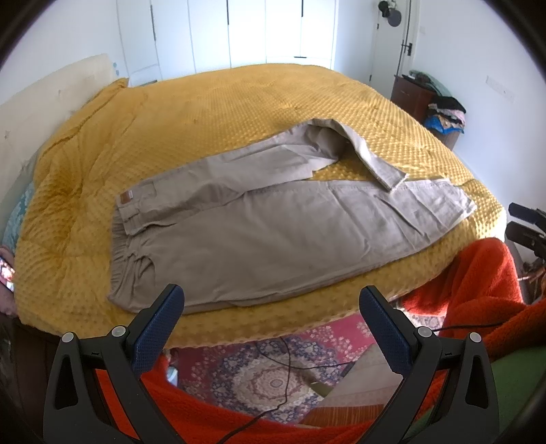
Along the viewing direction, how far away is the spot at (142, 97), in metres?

It's about 1.028 m away.

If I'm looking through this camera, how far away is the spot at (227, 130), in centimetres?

I'd say 67.4 cm.

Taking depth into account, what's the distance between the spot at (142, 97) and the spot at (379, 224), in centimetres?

It comes to 151.1 cm.

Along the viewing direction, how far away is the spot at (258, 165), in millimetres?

The camera is 525 mm from the spot at (258, 165).

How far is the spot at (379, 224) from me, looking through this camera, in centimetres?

That's 40.1 cm.

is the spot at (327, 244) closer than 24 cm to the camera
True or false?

false

